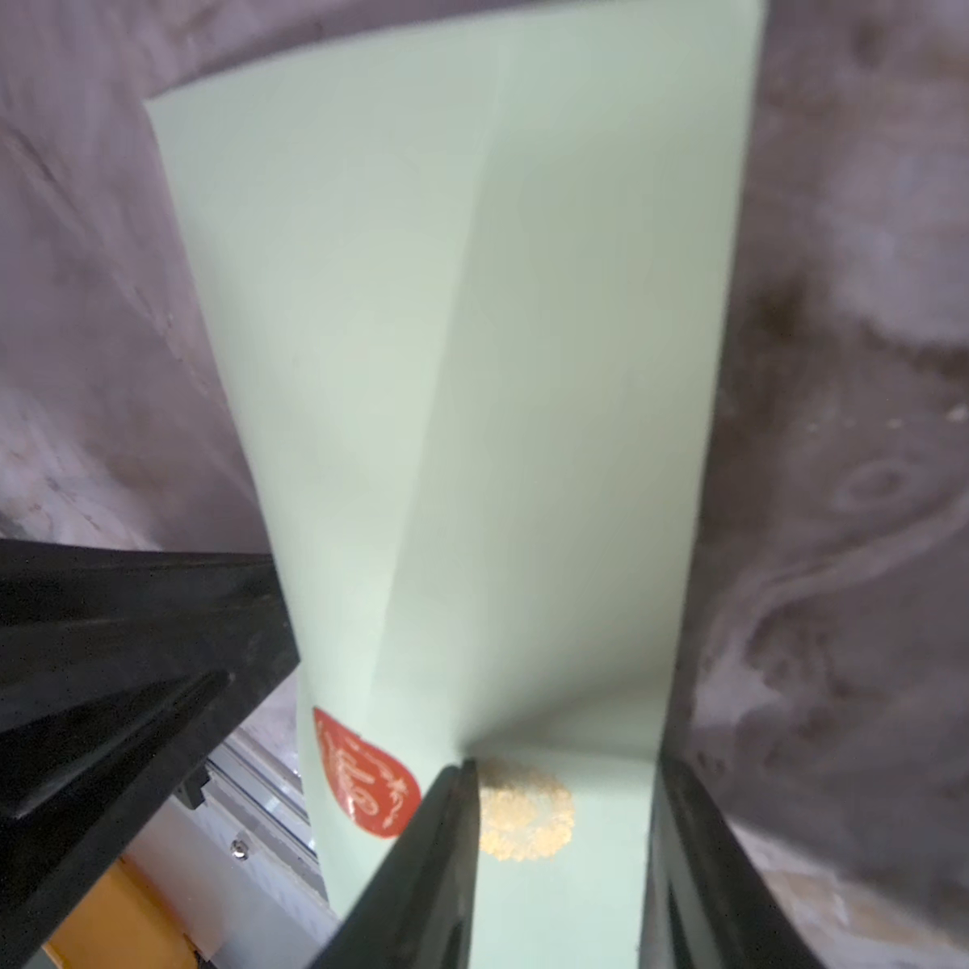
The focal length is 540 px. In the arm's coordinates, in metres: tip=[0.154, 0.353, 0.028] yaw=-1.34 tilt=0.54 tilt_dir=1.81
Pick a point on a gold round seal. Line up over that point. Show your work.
Gold round seal: pixel (526, 810)
Going straight down, the gripper lands at: (571, 786)
Offset right in the picture ≈ -0.007 m
Offset up in the picture ≈ -0.010 m
Picture right, in the arm's axes = (cos(yaw), sin(yaw)) = (cos(-1.34), sin(-1.34)) = (0.229, -0.973)
Picture up, in the arm's axes = (-sin(yaw), cos(yaw)) = (0.973, 0.229)
Move = offset right × picture right + offset up × picture up = -0.007 × (0.229, -0.973) + (-0.010) × (0.973, 0.229) = (-0.011, 0.005) m
Goal = tip + move = (0.154, 0.353) + (-0.011, 0.005) = (0.143, 0.358) m
Distance to move = √((-0.011)² + 0.005²) = 0.012 m
Already lined up (within 0.02 m)? 0.012 < 0.02, so yes
